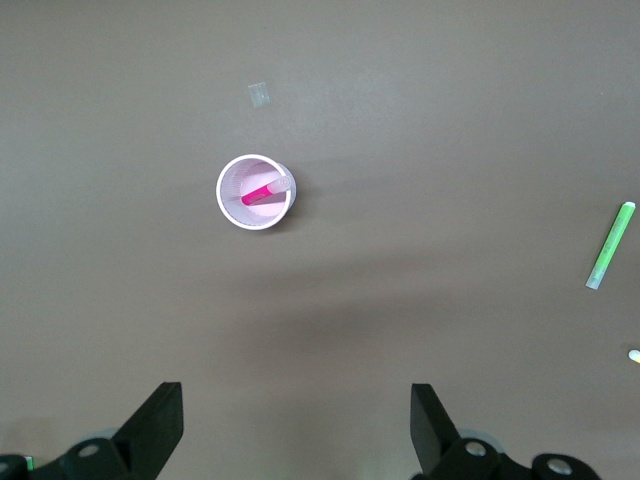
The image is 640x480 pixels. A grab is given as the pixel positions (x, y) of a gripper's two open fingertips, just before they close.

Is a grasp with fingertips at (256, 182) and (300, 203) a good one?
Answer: Yes

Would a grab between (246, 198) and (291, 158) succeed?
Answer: Yes

